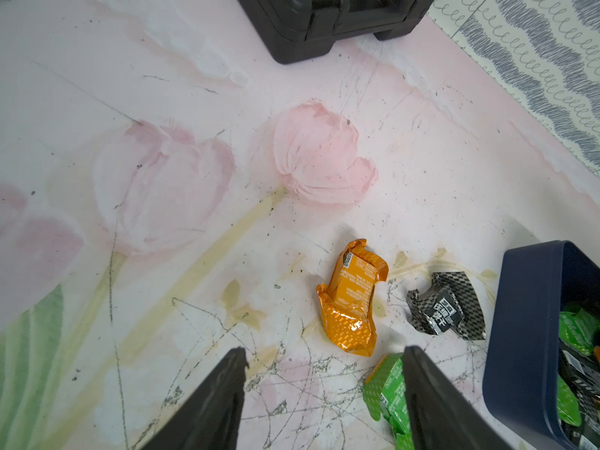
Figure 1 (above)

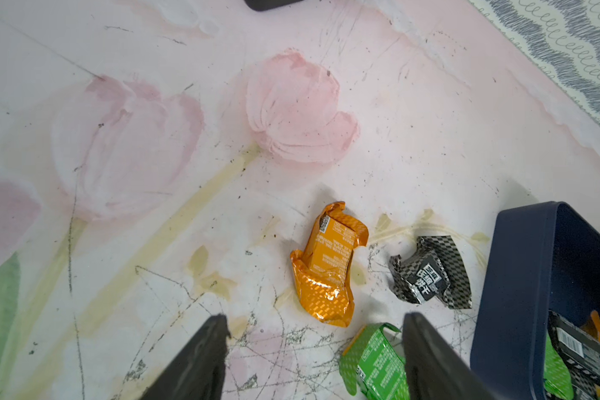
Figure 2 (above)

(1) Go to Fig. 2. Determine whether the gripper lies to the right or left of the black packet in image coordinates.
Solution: left
